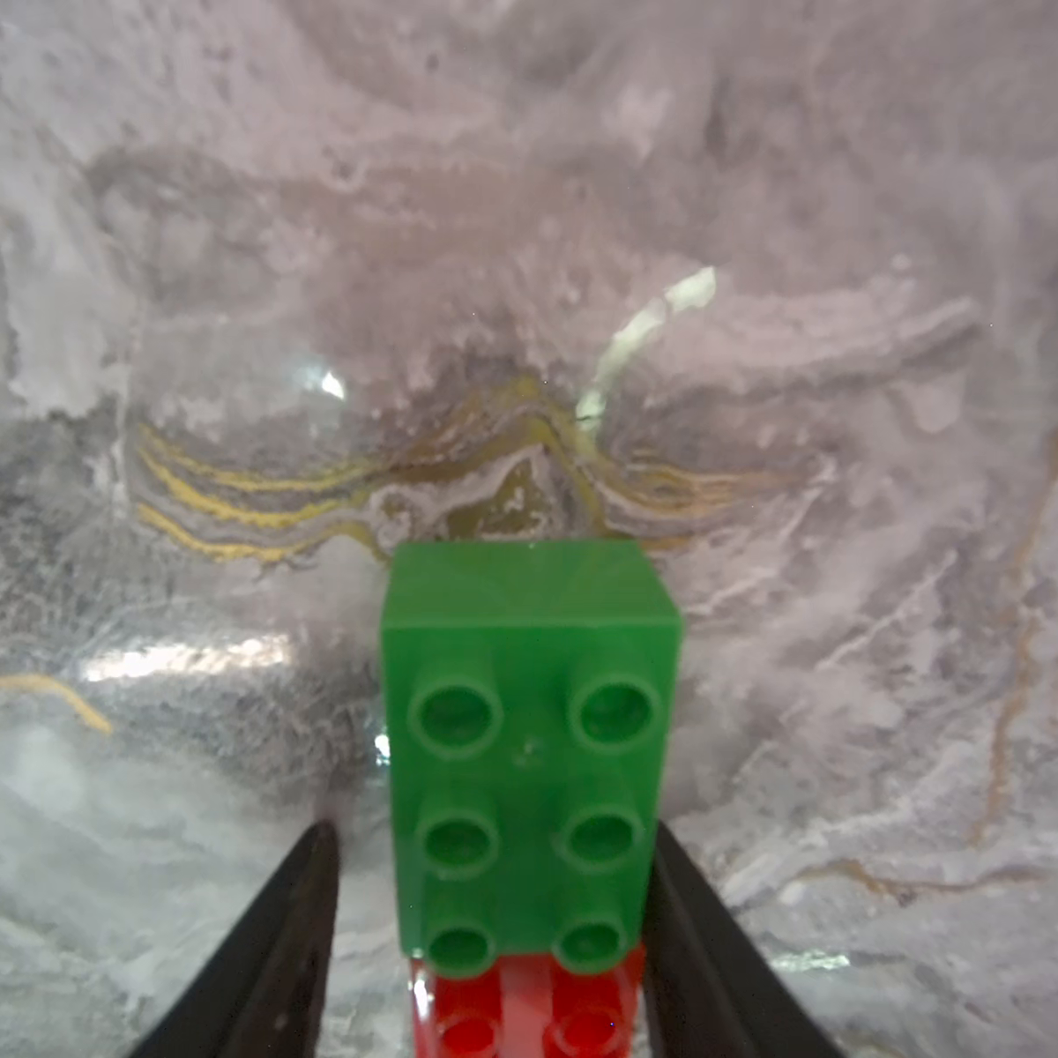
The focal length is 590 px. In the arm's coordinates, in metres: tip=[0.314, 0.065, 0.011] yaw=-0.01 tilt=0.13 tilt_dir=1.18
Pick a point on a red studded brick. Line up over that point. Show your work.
Red studded brick: at (525, 1013)
Spot straight below the gripper: (482, 856)
Error right in the image ≈ 0.005 m
Error up in the image ≈ -0.008 m
Image right, in the arm's axes = (cos(yaw), sin(yaw)) = (cos(-0.01), sin(-0.01)) = (1.000, -0.010)
Image up, in the arm's axes = (-sin(yaw), cos(yaw)) = (0.010, 1.000)
Move = error right · image right + error up · image up = 0.005 · (1.000, -0.010) + (-0.008) · (0.010, 1.000) = (0.005, -0.008) m
New position = tip + move = (0.314, 0.065) + (0.005, -0.008) = (0.319, 0.057) m
Length of the move = √(0.005² + (-0.008)²) = 0.009 m
Lined up already (within 0.02 m)? 0.009 < 0.02, so yes
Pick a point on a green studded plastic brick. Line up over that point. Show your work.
Green studded plastic brick: at (529, 731)
Spot straight below the gripper: (482, 856)
Error right in the image ≈ 0.005 m
Error up in the image ≈ 0.037 m
Image right, in the arm's axes = (cos(yaw), sin(yaw)) = (cos(-0.01), sin(-0.01)) = (1.000, -0.010)
Image up, in the arm's axes = (-sin(yaw), cos(yaw)) = (0.010, 1.000)
Move = error right · image right + error up · image up = 0.005 · (1.000, -0.010) + 0.037 · (0.010, 1.000) = (0.005, 0.037) m
New position = tip + move = (0.314, 0.065) + (0.005, 0.037) = (0.319, 0.102) m
Length of the move = √(0.005² + 0.037²) = 0.037 m
Lined up already (within 0.02 m)? 0.037 ≥ 0.02, so no
